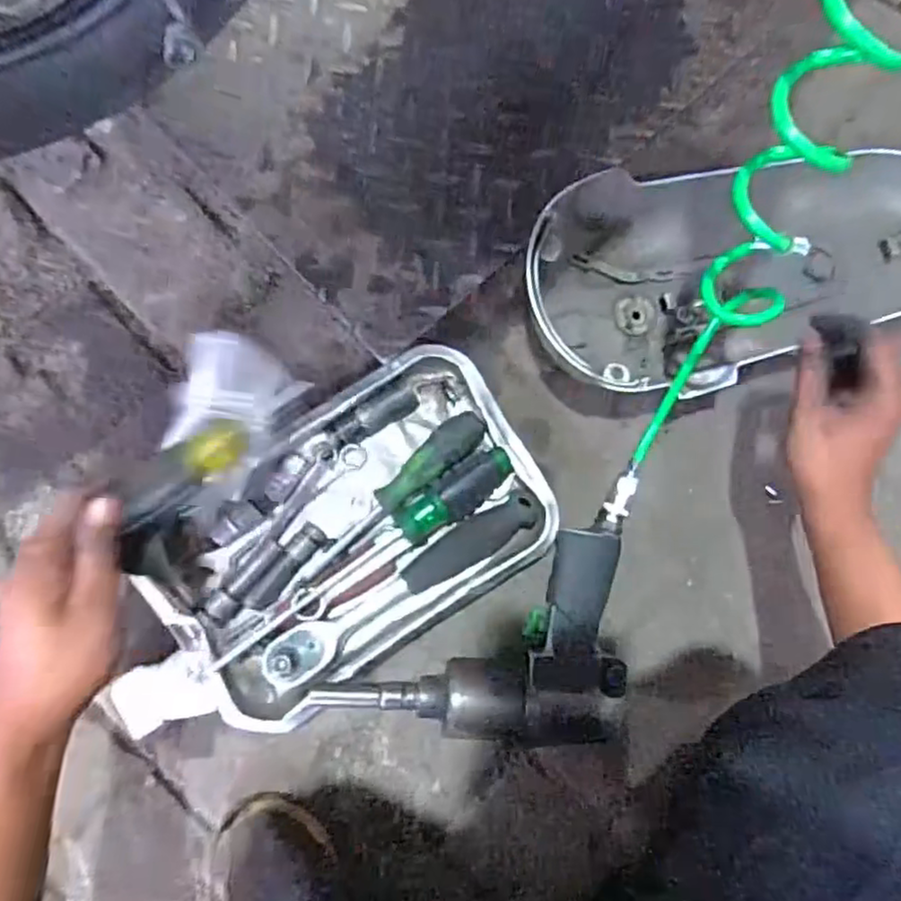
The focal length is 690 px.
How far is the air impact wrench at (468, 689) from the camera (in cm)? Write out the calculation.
Edge pixels: (305, 697), (626, 697)
True size across the view ~ 26.1 cm
Size in pixels = 626 - 305 = 321 px
Distance from the camera = focal length * true size / size in pixels = 690 * 26.1 / 321 = 56.1 cm
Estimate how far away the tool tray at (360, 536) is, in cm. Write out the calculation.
Edge pixels: (137, 544), (551, 544)
True size across the view ~ 34.1 cm
Size in pixels = 551 - 137 = 414 px
Distance from the camera = focal length * true size / size in pixels = 690 * 34.1 / 414 = 56.8 cm
